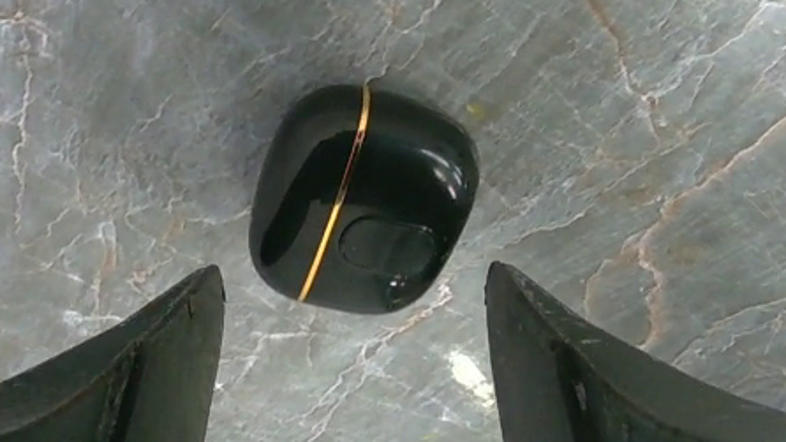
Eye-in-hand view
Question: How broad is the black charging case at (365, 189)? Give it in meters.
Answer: Around 0.043 meters

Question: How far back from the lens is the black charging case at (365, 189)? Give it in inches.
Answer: Around 5.4 inches

